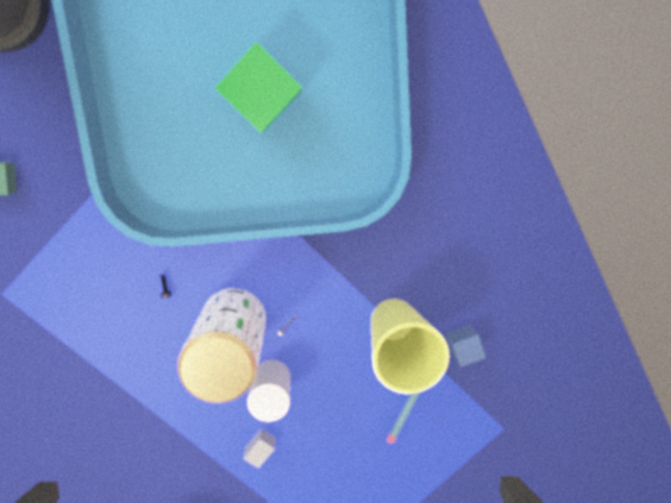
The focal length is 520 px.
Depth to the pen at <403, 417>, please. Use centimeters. 58.2 cm
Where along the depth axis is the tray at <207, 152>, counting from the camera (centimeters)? 50.3 cm
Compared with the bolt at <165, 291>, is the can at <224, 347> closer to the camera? yes
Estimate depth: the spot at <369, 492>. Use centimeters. 61.4 cm
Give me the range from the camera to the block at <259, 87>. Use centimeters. 44.1 cm
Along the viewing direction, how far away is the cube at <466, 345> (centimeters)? 54.4 cm
